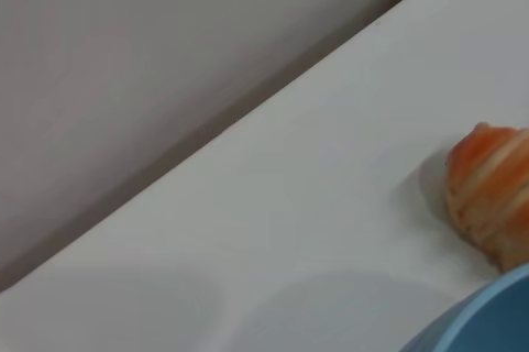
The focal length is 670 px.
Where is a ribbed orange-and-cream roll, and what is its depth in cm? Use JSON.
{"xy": [487, 188], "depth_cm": 30.9}
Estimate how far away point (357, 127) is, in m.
0.37
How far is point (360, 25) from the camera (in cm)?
45.3
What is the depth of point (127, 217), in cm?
34.4
